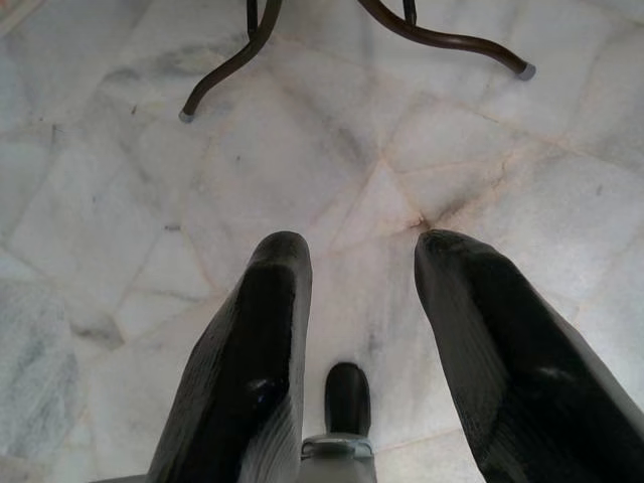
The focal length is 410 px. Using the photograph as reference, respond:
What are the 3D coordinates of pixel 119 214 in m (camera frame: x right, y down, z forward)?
(-0.418, -0.051, 0.831)

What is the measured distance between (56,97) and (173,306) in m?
0.572

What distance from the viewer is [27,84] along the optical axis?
0.932 m

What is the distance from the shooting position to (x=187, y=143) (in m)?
0.830

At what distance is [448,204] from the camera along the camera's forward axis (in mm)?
692

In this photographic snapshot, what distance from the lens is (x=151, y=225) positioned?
2.647 ft

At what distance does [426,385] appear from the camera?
642mm

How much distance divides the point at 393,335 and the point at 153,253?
0.483 metres

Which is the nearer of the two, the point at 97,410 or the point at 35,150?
the point at 97,410

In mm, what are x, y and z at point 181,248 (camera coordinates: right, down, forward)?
(-272, 16, 780)

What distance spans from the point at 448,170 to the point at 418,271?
642 mm

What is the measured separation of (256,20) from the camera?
0.706 metres

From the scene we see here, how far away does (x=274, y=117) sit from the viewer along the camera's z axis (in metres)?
0.799

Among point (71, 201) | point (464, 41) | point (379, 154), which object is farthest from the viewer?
point (71, 201)

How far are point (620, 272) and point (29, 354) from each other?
1074 mm

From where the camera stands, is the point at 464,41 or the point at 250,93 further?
the point at 250,93

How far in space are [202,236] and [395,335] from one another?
400mm

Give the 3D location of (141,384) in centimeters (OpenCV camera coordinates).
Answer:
(-33.3, 26.6, 74.3)

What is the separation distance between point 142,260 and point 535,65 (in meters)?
0.812

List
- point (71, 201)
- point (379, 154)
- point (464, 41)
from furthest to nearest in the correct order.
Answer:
1. point (71, 201)
2. point (379, 154)
3. point (464, 41)

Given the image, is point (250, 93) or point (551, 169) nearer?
point (551, 169)

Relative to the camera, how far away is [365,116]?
0.755m

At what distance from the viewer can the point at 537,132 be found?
2.253ft
